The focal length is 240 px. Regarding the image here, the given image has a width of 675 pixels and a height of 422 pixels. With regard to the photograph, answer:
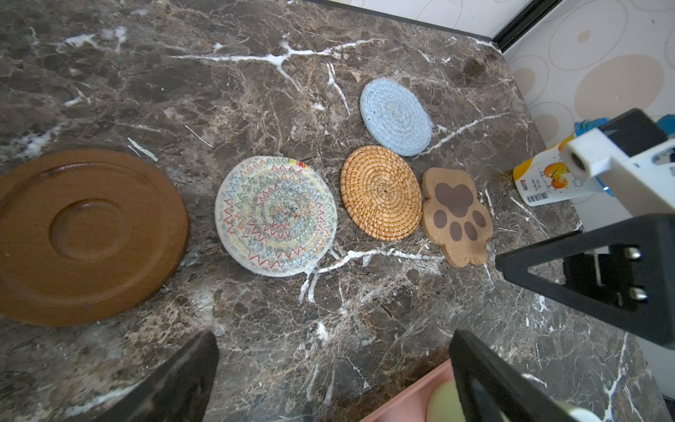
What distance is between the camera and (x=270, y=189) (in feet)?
0.700

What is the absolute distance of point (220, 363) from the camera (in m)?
0.171

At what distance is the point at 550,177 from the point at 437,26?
30.9cm

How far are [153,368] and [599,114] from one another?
730mm

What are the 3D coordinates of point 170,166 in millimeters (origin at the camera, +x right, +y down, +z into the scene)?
(-134, -34, 193)

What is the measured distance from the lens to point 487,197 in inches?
13.55

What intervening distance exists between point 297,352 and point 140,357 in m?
0.106

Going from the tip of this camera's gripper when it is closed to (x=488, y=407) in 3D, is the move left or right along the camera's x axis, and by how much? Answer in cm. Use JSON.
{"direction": "right", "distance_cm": 5.2}

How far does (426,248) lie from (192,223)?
0.237m

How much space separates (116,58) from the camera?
200mm

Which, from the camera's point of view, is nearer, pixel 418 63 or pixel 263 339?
pixel 263 339

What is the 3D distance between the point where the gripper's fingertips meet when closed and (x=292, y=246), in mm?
120

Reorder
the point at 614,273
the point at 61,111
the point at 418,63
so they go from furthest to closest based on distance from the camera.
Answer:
1. the point at 418,63
2. the point at 61,111
3. the point at 614,273

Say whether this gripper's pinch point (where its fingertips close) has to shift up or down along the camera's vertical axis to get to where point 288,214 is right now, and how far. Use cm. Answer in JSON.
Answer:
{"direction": "up", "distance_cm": 4.8}

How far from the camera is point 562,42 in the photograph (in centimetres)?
46.8

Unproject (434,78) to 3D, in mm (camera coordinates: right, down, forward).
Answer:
(159, -197, 375)

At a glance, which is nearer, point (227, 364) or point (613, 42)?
point (227, 364)

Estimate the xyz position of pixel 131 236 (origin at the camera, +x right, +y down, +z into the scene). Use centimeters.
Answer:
(-14.1, 1.6, 16.4)

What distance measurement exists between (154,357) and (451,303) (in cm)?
27.5

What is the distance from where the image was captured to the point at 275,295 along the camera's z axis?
19.7 cm

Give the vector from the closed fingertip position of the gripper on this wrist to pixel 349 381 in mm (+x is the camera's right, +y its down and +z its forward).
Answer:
(13, 84, 107)

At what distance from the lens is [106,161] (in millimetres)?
169

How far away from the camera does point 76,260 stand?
15.0cm

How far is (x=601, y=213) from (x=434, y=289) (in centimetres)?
44.2

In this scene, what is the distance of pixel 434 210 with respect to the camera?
28.7 cm

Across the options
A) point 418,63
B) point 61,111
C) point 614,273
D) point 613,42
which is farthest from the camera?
point 613,42
